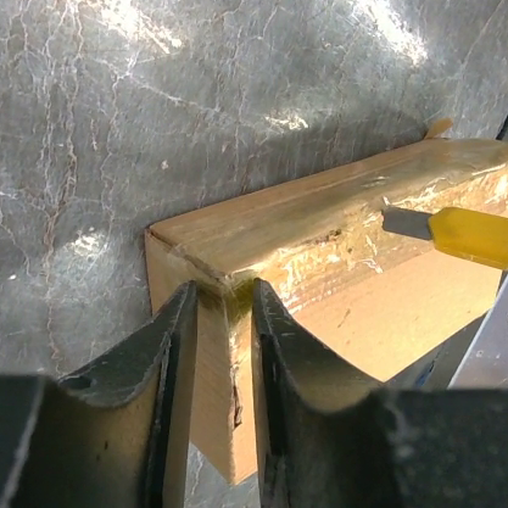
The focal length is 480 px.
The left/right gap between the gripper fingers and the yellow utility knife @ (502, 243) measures eighty-six millimetres to the right.
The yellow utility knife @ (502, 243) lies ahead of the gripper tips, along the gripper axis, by eight millimetres.
